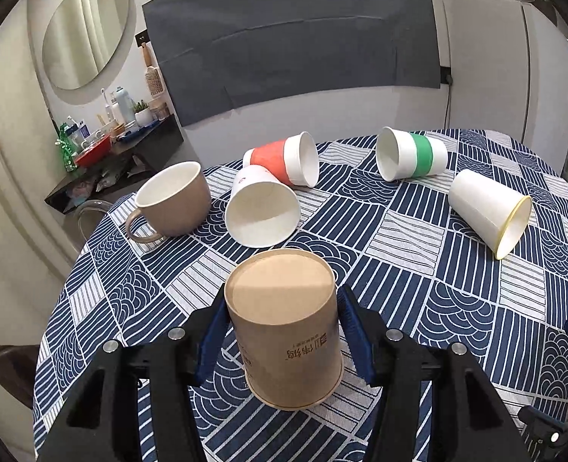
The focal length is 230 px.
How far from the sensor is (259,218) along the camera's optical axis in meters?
0.248

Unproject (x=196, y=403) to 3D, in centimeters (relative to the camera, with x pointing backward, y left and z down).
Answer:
(-13.8, 6.9, 13.6)

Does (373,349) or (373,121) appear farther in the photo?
(373,121)

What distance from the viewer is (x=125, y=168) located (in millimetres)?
716

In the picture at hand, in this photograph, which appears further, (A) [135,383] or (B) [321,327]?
(B) [321,327]

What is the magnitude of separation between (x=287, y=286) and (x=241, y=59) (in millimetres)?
888

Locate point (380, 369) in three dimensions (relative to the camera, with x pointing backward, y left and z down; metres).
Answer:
(-0.064, -0.032, 0.046)

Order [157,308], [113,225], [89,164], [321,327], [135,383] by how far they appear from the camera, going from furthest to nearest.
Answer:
[89,164] → [113,225] → [157,308] → [321,327] → [135,383]

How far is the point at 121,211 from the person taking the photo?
1.290ft

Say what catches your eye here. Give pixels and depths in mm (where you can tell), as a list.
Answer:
- bench (455,325): 142 mm
- green-banded cup (410,154): 248 mm
- yellow-rimmed cup (489,211)
- brown paper cup (284,332): 89 mm
- plain white cup (261,209): 243 mm
- tan mug (172,199): 242 mm

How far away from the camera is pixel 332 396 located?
5.18 inches

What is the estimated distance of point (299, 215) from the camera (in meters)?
0.236

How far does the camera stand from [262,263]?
0.118 m

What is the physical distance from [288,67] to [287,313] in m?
0.892

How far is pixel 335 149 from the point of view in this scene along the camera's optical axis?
382 mm

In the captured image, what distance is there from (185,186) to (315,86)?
30.04 inches

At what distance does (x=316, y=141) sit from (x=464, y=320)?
2.991ft

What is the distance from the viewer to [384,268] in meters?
0.201
